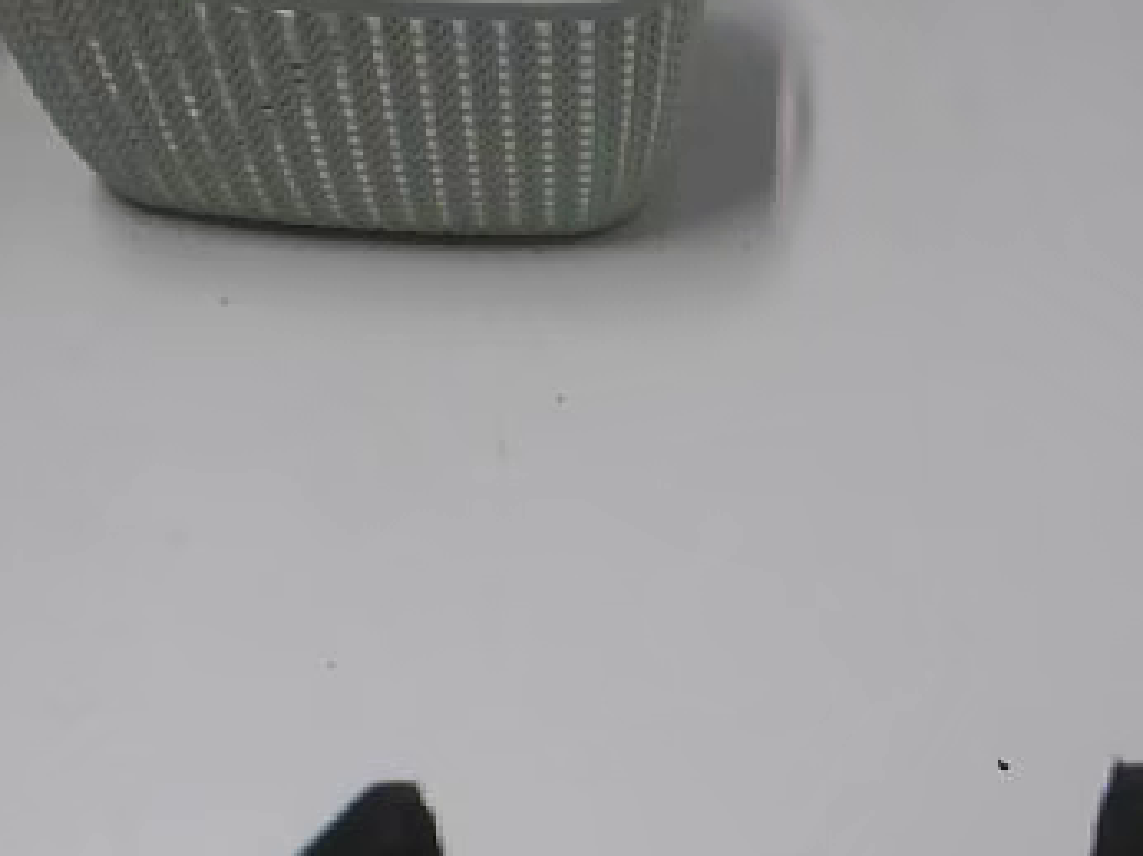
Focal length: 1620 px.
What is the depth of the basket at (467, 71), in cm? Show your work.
Actual span ≈ 18.5 cm
Opposite edges: (1, 33), (692, 33)
Apparent span = 692 - 1 = 691 px
Depth = focal length * actual span / apparent span = 1620 * 18.5 / 691 = 43.4 cm
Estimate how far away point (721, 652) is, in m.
0.405
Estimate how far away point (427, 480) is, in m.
0.434
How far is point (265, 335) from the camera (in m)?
0.464
